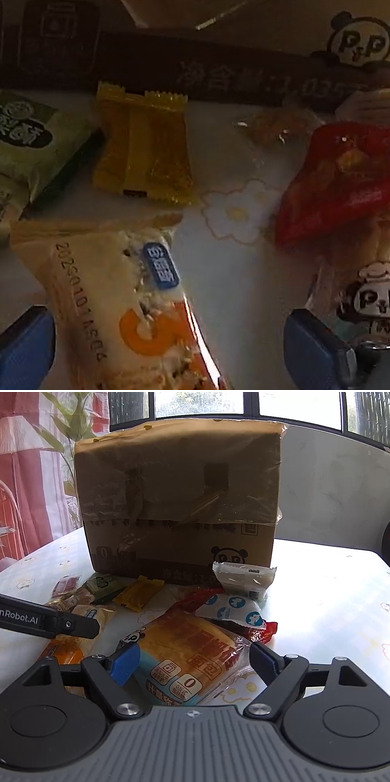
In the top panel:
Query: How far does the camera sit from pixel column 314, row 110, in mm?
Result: 310 millimeters
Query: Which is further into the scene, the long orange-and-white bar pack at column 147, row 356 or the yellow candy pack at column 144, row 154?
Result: the yellow candy pack
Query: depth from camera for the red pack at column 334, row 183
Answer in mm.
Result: 232 millimeters
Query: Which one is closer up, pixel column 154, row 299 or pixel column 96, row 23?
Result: pixel column 154, row 299
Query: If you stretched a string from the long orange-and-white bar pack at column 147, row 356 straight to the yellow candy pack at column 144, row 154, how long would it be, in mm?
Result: 115 millimeters
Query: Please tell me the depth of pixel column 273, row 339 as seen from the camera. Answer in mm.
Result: 202 millimeters
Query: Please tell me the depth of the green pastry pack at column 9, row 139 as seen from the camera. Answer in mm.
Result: 215 millimeters
